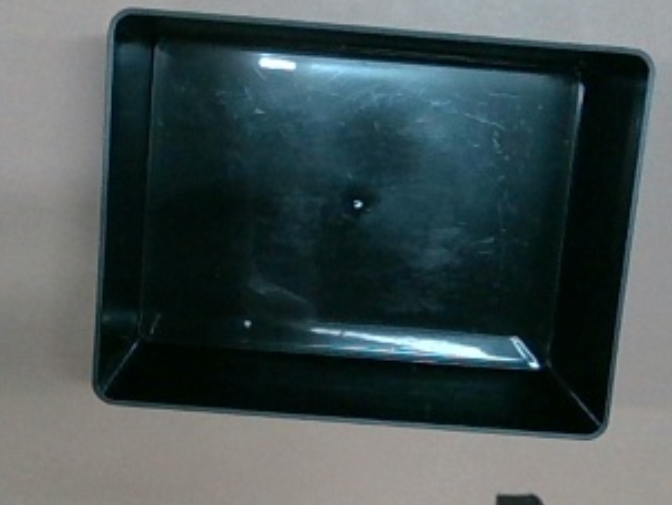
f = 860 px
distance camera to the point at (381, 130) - 61.5 centimetres.
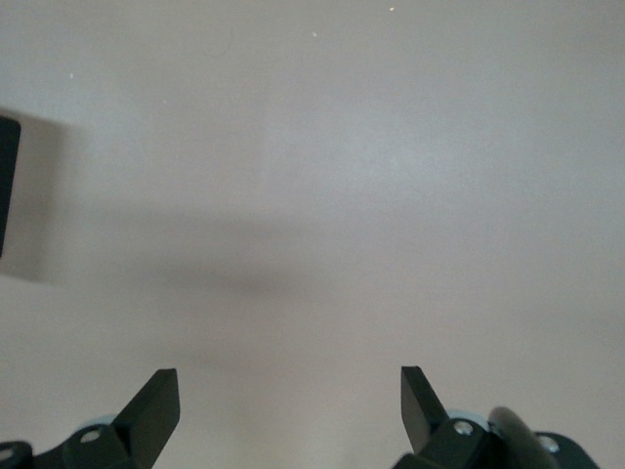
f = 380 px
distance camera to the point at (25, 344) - 61.9 centimetres.
